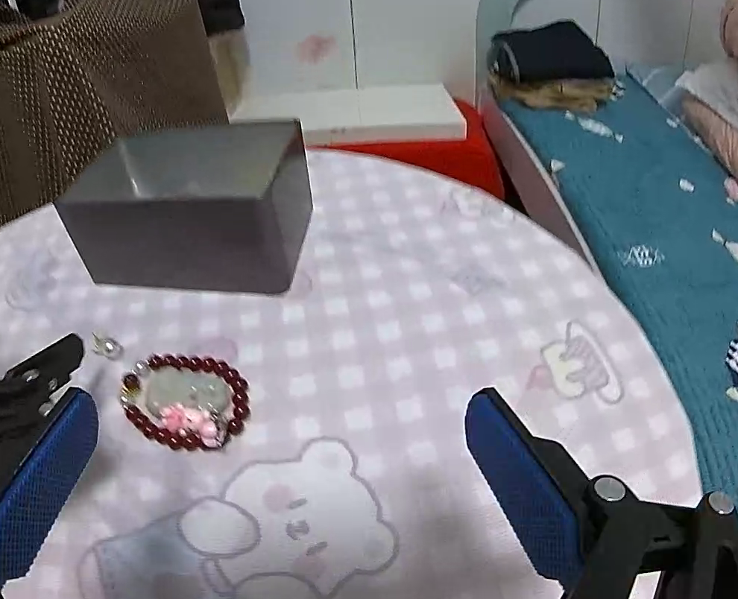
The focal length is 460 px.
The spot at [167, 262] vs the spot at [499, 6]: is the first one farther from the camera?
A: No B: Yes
A
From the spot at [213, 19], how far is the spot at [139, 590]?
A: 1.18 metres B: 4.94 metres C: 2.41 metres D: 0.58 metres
A
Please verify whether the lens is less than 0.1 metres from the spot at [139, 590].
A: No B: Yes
A
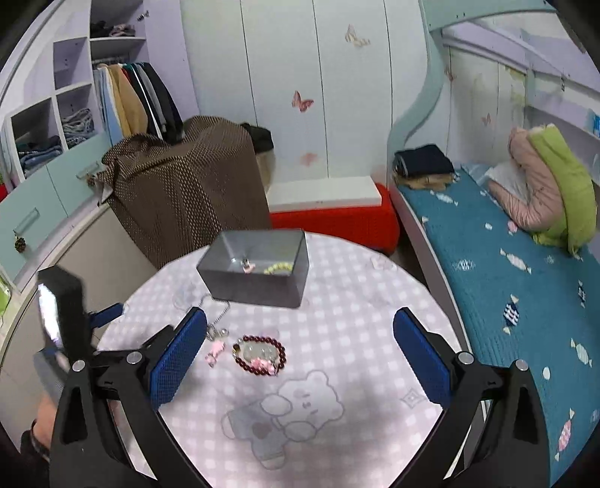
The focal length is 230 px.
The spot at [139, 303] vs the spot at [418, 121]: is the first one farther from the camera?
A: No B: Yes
A
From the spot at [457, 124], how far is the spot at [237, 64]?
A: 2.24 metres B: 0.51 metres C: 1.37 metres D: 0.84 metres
C
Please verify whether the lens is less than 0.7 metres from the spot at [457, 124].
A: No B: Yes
A
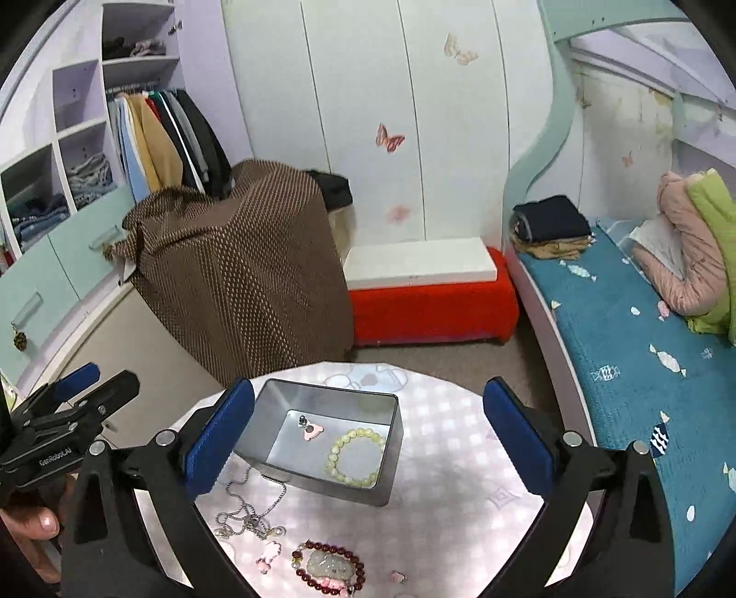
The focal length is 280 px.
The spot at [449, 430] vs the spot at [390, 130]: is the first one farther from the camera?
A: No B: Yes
A
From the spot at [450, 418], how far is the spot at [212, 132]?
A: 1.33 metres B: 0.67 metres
A
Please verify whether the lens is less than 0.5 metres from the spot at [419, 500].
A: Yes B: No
A
